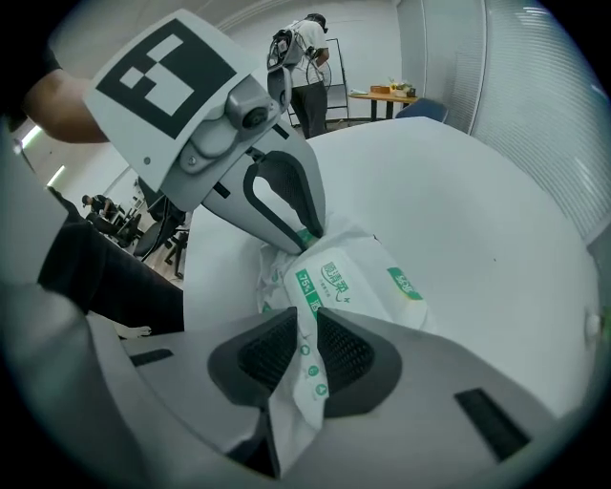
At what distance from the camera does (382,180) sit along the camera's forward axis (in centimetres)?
24.3

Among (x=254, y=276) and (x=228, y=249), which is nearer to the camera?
(x=254, y=276)

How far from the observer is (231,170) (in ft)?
0.311

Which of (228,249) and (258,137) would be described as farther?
(228,249)

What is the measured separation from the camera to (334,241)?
148 millimetres

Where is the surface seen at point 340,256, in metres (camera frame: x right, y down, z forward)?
(0.032, 0.016, 0.135)

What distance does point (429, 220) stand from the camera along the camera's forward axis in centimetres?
17.7

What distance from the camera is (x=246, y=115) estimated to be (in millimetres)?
71

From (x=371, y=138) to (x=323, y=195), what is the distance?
14.07 inches

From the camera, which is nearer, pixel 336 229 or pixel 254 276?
pixel 336 229

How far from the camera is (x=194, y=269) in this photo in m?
0.224

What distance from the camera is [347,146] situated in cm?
33.6

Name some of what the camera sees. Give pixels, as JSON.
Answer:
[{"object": "person", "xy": [305, 67]}, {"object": "pack", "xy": [358, 282]}]

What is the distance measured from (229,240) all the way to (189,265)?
0.104m

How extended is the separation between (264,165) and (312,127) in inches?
64.75

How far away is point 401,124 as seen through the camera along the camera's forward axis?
1.297ft

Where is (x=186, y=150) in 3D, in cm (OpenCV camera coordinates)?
(-8.0, -5.9, 7.0)

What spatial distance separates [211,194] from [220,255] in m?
0.166
